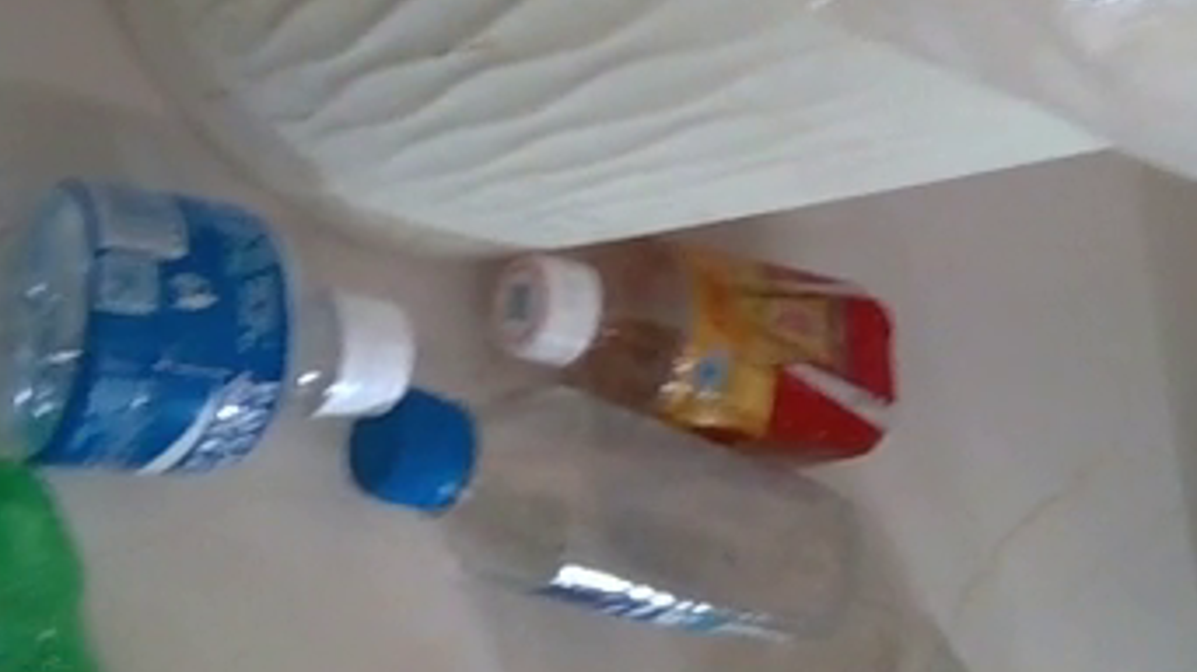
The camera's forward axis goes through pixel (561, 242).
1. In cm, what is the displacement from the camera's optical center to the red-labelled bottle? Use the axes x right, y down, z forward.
[6.0, 3.4, 40.5]
